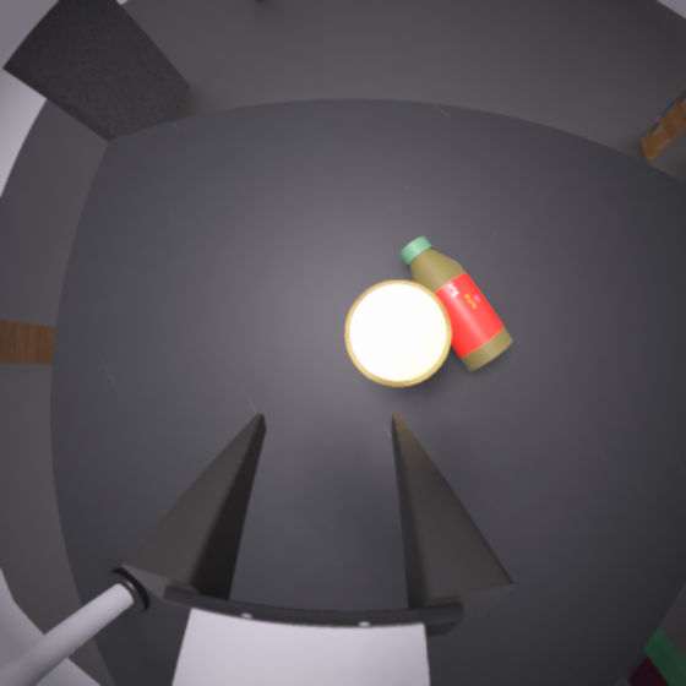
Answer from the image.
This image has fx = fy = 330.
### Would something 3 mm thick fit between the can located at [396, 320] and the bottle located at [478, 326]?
Yep

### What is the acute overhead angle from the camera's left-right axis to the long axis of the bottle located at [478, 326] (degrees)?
56

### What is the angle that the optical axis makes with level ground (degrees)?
80

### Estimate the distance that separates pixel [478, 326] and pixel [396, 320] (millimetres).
100

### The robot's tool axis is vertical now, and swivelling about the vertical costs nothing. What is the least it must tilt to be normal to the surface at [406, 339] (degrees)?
0

